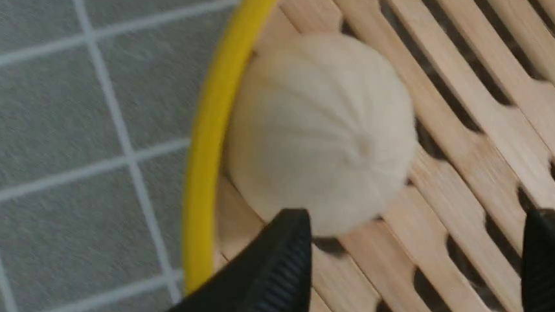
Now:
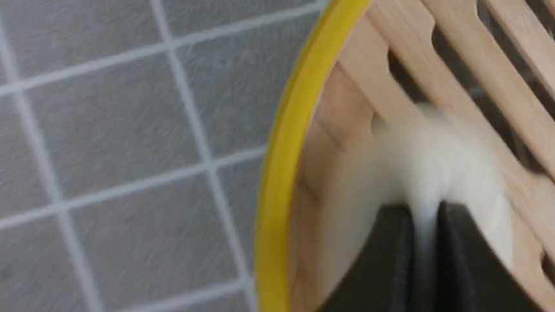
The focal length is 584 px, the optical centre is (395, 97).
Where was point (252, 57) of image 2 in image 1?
[172, 50]
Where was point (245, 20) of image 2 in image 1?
[165, 15]
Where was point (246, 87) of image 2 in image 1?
[166, 79]
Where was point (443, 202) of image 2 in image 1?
moved
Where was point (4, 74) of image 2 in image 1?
out of view
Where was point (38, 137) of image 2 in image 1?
out of view
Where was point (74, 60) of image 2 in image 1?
out of view
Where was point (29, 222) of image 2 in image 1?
out of view
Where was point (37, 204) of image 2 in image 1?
out of view
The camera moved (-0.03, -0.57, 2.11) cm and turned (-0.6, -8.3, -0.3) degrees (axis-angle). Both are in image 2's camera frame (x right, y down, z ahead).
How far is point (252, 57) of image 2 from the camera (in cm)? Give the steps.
Match in image 1: (172, 50)
Lens distortion: small
With the camera's turn undone = (172, 50) rotated by (0.6, 8.3, 0.3) degrees = (265, 45)
Parallax in x = 265 - 252 = 13 px
Pixels from centre = 265 - 395 = -130 px
Depth = (focal length · move right - pixels from centre · move ahead) / parallax = (584 · (-0.03) - (-130) · 2.11) / 13 = (-17.52 - (-274.3)) / 13 = 256.78 / 13 = 19.8 cm
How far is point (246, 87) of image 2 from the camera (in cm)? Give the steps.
Match in image 1: (166, 79)
Lens distortion: small
With the camera's turn undone = (166, 79) rotated by (0.6, 8.3, 0.3) degrees = (259, 73)
Parallax in y = 73 - 87 = -14 px
Pixels from centre = 73 - 97 = -24 px
Depth = (focal length · move down - pixels from centre · move ahead) / parallax = (584 · (-0.57) - (-24) · 2.11) / (-14) = (-332.88 - (-50.64)) / (-14) = -282.24 / (-14) = 20.2 cm
